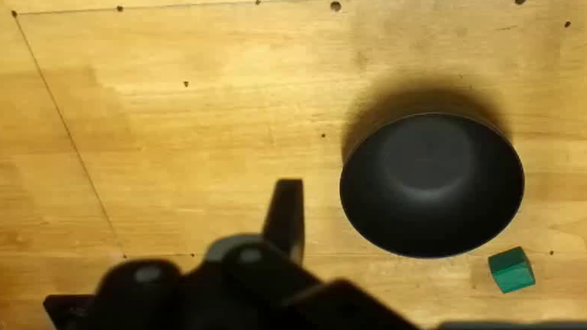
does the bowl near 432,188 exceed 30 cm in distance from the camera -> yep
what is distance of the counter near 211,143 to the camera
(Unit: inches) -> Roughly 24.1 in from the viewpoint.
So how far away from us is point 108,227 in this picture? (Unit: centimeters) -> 70.5 cm, roughly.
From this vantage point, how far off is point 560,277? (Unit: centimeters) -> Roughly 66.5 cm from the viewpoint.
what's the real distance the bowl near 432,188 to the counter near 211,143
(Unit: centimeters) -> That's roughly 24.7 cm.
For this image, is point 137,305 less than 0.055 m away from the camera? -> nope
